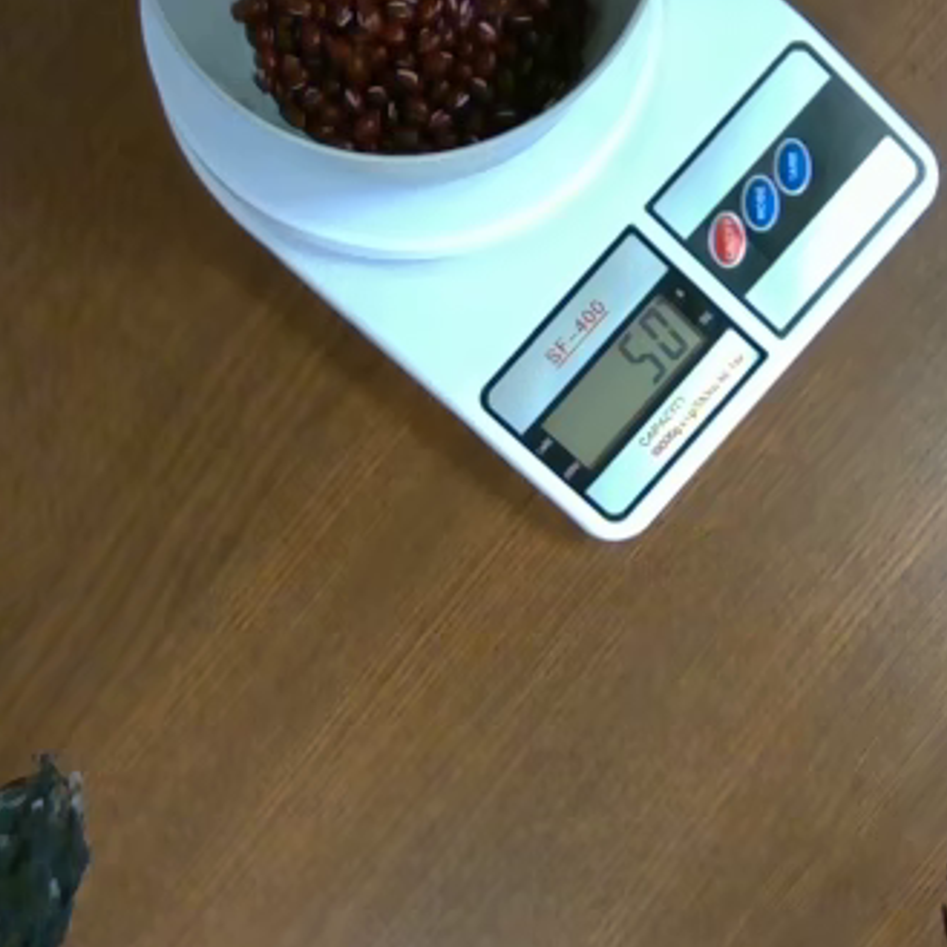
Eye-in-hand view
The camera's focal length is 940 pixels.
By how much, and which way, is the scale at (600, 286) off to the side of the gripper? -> 0.019 m to the right
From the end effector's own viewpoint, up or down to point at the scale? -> up
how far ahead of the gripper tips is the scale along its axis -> 0.200 m
